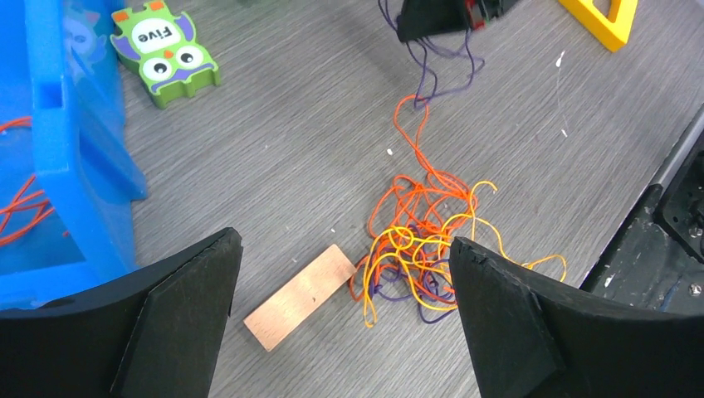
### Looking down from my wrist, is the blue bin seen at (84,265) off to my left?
yes

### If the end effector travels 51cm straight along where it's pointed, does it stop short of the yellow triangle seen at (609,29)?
no

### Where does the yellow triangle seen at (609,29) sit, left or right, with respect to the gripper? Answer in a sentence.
I'm going with right.

